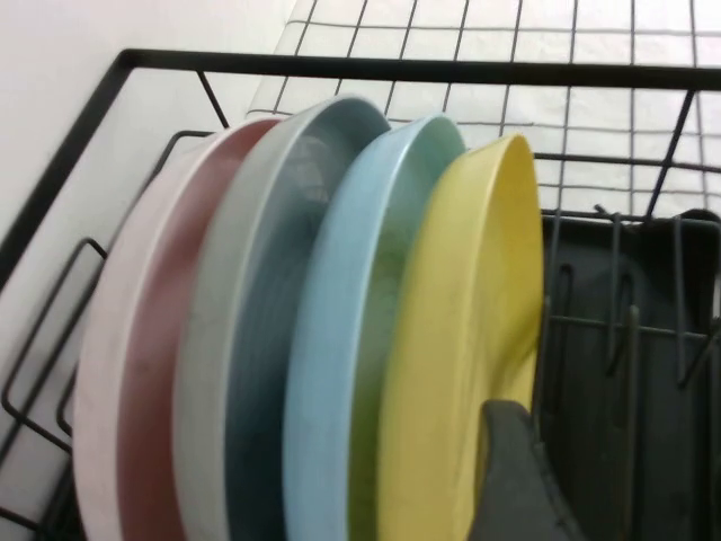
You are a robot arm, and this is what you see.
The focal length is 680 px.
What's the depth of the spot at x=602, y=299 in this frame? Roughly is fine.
35 cm

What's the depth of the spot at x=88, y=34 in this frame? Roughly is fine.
32 cm

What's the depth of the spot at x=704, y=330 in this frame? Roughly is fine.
34 cm

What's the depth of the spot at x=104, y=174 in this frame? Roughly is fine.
34 cm

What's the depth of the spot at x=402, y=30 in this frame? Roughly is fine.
51 cm

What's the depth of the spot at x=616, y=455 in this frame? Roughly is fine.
31 cm

